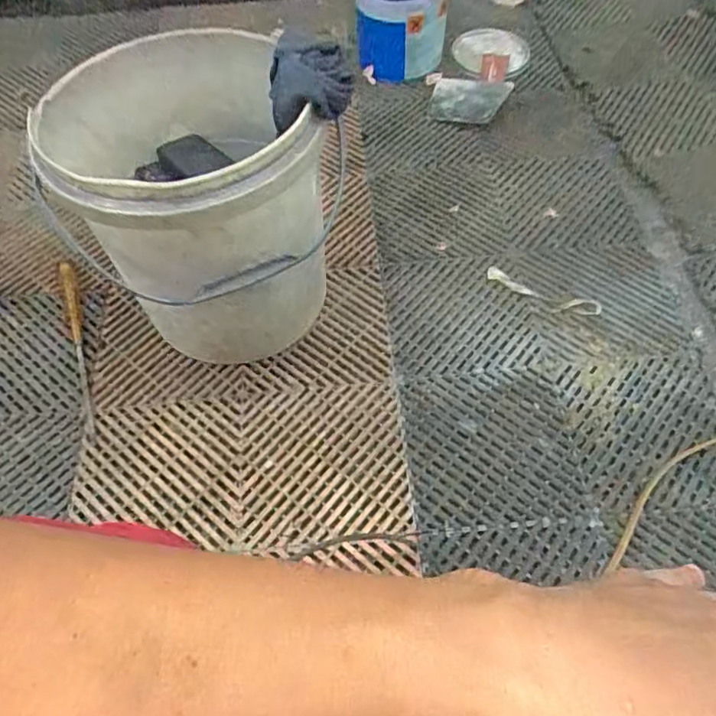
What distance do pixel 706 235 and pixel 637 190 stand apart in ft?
0.43

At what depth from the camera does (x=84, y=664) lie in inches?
7.52

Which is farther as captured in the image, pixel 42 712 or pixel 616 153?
pixel 616 153

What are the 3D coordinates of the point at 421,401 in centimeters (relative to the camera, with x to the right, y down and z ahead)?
(8.0, 5.5, 72.8)

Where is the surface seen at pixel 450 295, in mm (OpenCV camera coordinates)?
(130, -87, 802)

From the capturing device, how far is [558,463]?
26.58 inches

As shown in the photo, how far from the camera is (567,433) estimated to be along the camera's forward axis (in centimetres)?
69.4

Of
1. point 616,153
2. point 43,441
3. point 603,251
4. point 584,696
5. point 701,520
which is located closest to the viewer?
point 584,696

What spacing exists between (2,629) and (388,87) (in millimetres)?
923

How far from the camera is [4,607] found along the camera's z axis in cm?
20.0

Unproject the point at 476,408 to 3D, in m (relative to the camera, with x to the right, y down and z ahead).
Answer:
(0.148, 0.064, 0.717)

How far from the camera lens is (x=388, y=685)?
18.3cm

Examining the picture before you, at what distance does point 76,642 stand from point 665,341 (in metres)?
0.77

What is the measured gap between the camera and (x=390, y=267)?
835 mm

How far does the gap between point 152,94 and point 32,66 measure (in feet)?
2.34

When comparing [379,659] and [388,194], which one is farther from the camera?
[388,194]

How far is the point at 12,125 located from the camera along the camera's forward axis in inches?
40.49

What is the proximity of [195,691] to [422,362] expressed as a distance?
0.59m

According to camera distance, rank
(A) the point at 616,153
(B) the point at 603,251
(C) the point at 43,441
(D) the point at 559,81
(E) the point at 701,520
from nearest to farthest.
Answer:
(E) the point at 701,520, (C) the point at 43,441, (B) the point at 603,251, (A) the point at 616,153, (D) the point at 559,81

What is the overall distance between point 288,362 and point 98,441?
0.837 ft

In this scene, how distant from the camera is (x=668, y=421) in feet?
2.30

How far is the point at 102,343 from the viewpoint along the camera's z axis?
793 millimetres

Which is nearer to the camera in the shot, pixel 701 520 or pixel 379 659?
pixel 379 659
